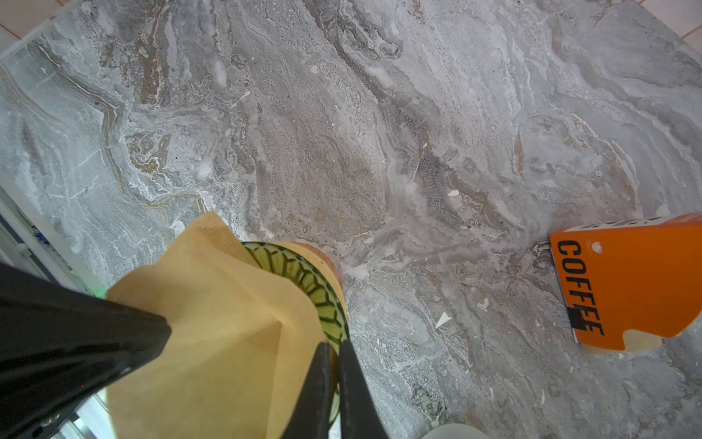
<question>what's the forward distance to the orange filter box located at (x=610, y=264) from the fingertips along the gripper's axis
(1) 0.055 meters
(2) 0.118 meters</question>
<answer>2</answer>
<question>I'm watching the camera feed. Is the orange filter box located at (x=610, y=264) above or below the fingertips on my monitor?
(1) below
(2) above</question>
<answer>2</answer>
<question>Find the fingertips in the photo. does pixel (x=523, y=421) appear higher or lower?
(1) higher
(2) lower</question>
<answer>2</answer>
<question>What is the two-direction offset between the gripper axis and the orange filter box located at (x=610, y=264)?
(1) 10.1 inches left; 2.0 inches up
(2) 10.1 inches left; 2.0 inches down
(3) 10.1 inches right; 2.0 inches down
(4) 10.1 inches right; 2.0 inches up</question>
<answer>3</answer>
